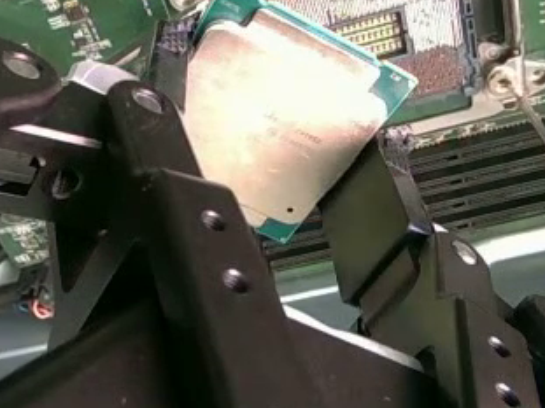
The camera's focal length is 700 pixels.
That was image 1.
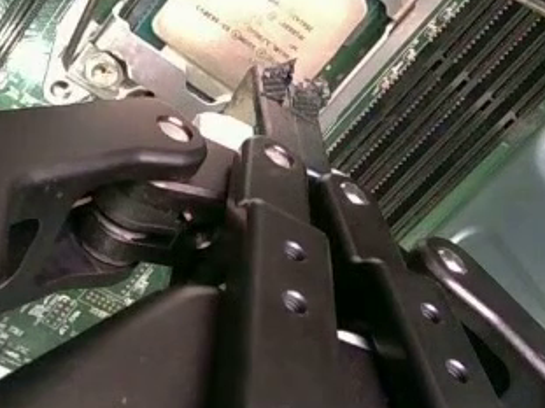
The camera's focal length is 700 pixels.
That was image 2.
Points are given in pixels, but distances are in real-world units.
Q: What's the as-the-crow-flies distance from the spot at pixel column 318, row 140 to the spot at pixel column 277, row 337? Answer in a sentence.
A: The spot at pixel column 318, row 140 and the spot at pixel column 277, row 337 sit about 3.0 inches from each other.
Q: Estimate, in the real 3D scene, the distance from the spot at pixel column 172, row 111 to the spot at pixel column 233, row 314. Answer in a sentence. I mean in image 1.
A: The real-world distance between the spot at pixel column 172, row 111 and the spot at pixel column 233, row 314 is approximately 2.0 inches.
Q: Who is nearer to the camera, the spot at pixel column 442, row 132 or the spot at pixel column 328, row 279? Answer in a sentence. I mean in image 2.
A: Comparing how far the spot at pixel column 442, row 132 and the spot at pixel column 328, row 279 are from the camera, the nearer is the spot at pixel column 328, row 279.
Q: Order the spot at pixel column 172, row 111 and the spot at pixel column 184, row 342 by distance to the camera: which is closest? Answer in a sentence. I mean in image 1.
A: Depth-wise, of the spot at pixel column 172, row 111 and the spot at pixel column 184, row 342, the nearer is the spot at pixel column 184, row 342.
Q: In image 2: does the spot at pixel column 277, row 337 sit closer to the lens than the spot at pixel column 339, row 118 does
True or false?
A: true
